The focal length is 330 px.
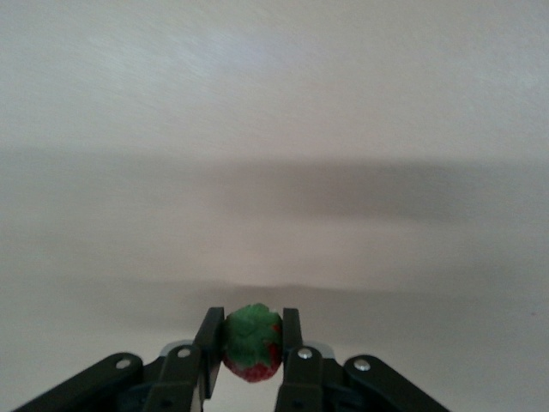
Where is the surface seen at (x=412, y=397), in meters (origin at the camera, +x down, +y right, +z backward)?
(0.054, 0.039, -0.094)

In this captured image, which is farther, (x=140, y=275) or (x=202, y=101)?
(x=140, y=275)

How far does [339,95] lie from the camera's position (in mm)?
166

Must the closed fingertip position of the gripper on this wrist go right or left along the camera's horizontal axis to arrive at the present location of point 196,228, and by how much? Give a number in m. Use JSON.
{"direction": "left", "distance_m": 0.035}

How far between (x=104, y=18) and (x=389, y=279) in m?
0.202

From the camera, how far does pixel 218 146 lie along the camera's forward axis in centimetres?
17.5

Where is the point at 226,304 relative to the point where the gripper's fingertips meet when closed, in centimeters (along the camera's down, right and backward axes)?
(-0.2, -1.9, -3.4)

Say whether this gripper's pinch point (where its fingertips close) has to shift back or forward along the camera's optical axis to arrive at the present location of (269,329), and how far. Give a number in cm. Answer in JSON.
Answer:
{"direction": "back", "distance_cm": 1.9}

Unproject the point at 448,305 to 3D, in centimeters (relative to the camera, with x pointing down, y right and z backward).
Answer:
(5.7, 9.9, -19.1)

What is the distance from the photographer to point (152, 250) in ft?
0.630

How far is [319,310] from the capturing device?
0.641 ft

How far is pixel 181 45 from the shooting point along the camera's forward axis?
16.4cm

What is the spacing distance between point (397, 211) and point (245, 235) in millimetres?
84

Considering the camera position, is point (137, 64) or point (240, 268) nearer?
point (137, 64)

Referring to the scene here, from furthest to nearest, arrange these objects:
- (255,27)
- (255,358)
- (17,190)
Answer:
1. (17,190)
2. (255,27)
3. (255,358)

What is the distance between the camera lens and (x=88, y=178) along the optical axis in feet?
0.601

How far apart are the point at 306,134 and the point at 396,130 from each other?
0.046 metres

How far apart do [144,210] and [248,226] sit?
0.059 m

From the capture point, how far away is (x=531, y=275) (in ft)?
0.603

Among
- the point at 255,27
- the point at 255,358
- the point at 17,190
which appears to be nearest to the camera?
the point at 255,358

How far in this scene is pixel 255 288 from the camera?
0.638 ft

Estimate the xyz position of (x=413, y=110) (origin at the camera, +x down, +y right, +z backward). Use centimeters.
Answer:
(-4.9, 6.9, -16.6)

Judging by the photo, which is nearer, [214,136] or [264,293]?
[214,136]

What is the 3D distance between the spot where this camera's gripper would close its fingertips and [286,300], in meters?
0.036

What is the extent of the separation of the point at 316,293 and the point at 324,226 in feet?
0.135

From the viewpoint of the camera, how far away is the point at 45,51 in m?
0.168

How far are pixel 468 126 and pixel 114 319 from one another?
0.230 m
